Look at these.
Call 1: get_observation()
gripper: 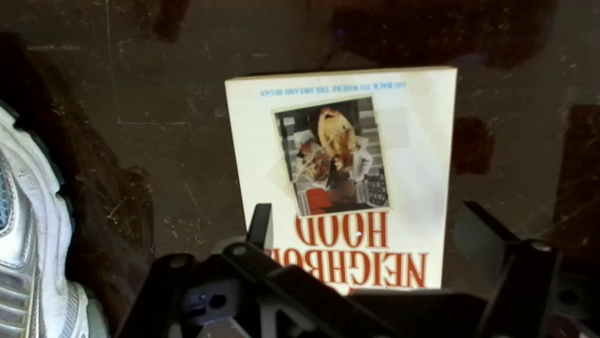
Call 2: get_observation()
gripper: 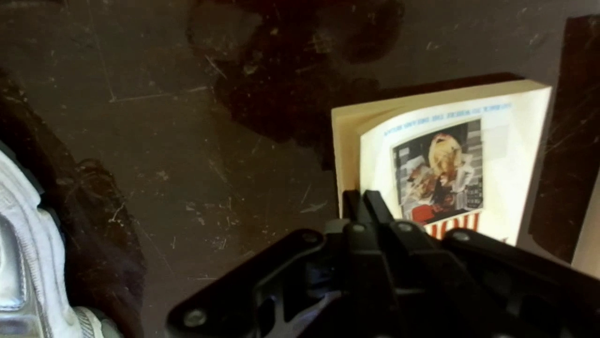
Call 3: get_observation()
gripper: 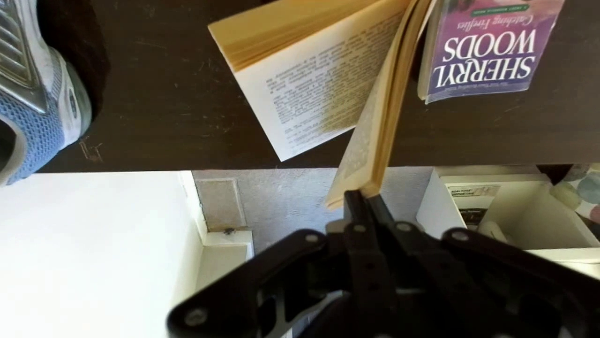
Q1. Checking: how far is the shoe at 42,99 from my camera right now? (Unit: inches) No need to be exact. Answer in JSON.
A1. {"answer_in": 11}

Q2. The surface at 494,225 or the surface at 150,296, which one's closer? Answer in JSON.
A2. {"answer": "surface at 150,296"}

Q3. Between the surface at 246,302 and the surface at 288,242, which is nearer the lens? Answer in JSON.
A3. {"answer": "surface at 246,302"}

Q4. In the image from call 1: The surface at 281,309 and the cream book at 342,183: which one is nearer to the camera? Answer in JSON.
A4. {"answer": "surface at 281,309"}

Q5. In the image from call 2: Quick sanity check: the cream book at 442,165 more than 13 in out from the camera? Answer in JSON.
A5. {"answer": false}

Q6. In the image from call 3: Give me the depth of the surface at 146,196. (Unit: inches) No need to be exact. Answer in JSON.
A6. {"answer_in": 43}

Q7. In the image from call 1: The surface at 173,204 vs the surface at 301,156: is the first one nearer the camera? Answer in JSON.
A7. {"answer": false}

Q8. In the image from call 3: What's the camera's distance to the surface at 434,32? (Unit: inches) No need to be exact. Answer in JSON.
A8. {"answer_in": 11}

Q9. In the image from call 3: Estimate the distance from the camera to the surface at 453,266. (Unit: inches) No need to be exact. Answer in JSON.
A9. {"answer_in": 4}

